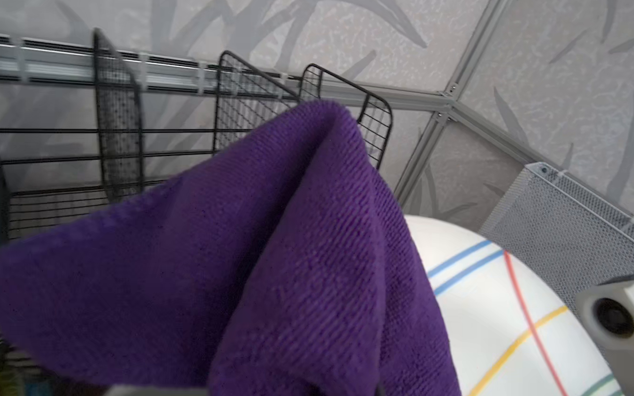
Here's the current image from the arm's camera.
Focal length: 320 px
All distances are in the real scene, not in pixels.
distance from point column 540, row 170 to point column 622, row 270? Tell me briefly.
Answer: Around 8.1 inches, point to point.
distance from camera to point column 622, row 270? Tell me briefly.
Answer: The depth is 20.2 inches.
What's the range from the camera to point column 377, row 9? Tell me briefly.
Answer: Maybe 19.8 inches.
